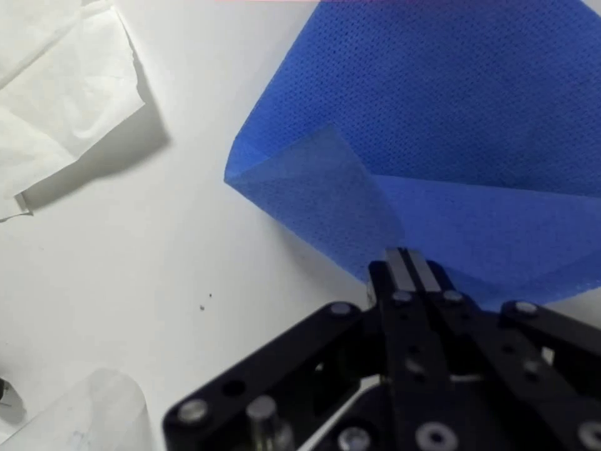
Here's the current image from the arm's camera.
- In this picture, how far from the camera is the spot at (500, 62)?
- 10.2 inches
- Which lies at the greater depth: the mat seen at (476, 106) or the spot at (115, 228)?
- the spot at (115, 228)
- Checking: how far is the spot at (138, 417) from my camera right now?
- 19.3 inches
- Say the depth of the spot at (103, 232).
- 16.1 inches
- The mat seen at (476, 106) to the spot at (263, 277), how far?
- 8.5 inches
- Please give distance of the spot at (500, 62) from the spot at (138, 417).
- 19.5 inches
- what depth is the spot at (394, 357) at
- 3.7 inches
